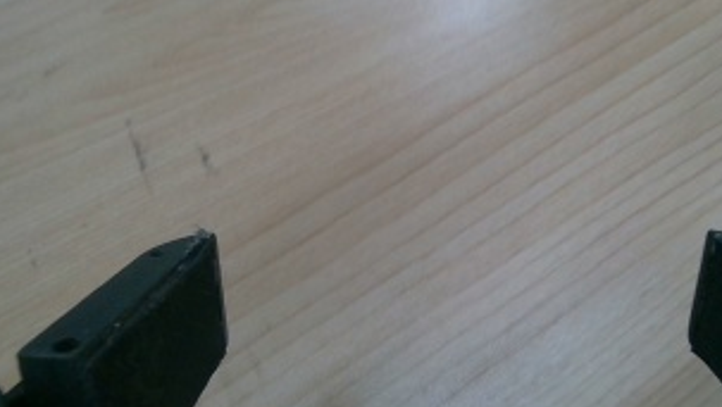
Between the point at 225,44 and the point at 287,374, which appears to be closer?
the point at 287,374

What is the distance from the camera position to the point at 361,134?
0.590 feet

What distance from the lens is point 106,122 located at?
0.688ft

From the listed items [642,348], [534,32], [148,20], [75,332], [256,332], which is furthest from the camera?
[148,20]

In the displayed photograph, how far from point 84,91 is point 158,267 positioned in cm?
17.3

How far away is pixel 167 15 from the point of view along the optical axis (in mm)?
243

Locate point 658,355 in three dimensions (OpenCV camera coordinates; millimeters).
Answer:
(73, 37, 120)

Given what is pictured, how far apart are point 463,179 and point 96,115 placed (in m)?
0.148

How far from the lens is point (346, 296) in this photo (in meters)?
0.147

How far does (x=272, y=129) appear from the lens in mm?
190

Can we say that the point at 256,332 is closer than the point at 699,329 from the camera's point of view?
No

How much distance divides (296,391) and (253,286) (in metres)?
0.035

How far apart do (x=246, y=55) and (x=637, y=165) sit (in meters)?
0.153

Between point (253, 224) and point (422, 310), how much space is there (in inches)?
2.45

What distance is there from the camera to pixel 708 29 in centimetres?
17.5

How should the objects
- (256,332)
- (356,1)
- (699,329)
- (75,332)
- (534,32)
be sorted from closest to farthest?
(75,332) < (699,329) < (256,332) < (534,32) < (356,1)

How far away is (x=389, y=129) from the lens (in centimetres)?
17.9

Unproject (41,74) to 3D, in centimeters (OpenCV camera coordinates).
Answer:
(-13.7, -5.5, 23.6)

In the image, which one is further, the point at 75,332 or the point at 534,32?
the point at 534,32

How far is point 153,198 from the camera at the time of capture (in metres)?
0.183

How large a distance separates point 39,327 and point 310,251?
85mm

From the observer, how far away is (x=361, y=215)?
161 mm

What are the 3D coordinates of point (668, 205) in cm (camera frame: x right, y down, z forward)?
(8.8, 0.1, 14.1)
